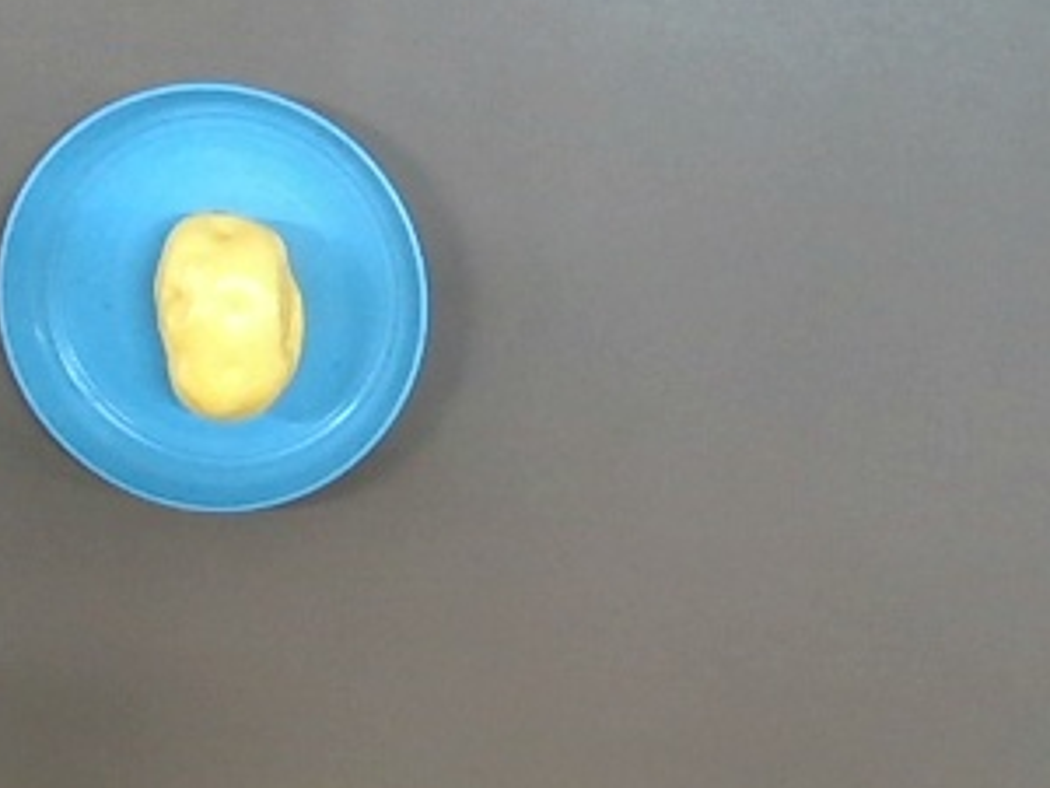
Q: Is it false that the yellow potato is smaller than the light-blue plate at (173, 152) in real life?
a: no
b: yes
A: a
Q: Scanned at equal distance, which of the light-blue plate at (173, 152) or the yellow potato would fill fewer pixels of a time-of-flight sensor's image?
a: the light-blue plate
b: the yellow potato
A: b
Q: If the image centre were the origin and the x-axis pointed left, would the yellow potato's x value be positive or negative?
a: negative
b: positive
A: b
